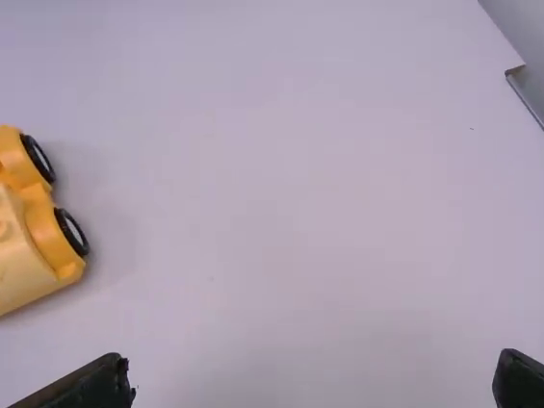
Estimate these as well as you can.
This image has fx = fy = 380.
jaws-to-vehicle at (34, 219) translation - 0.128 meters left, then 0.004 meters up, then 0.087 meters forward
